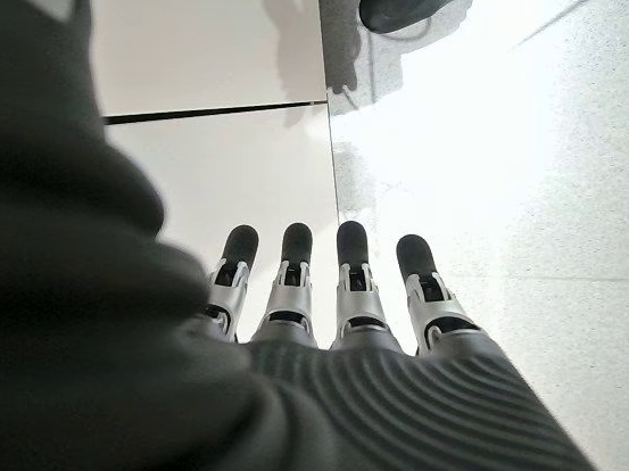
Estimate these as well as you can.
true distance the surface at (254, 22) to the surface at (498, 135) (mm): 354
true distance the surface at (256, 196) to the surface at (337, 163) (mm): 257
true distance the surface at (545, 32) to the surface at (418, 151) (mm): 199
